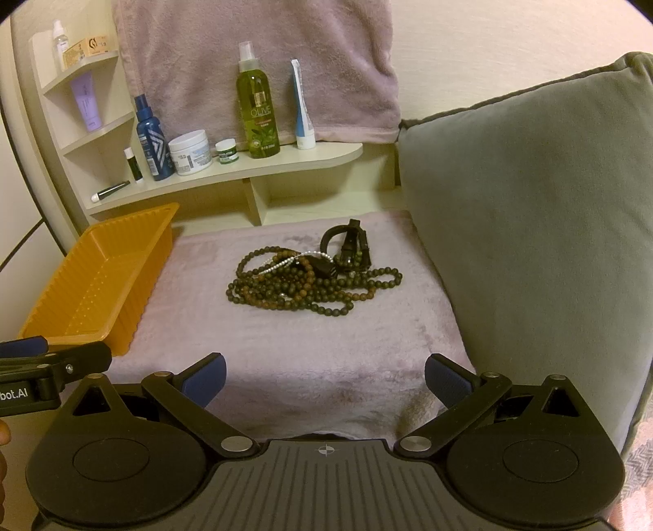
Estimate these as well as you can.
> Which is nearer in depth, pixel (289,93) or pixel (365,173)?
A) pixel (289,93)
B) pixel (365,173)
A)
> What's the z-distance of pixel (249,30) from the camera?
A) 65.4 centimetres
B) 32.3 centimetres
B)
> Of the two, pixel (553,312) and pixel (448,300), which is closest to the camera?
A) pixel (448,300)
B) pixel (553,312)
B)
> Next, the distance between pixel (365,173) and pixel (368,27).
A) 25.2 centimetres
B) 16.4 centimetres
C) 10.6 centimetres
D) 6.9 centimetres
A)
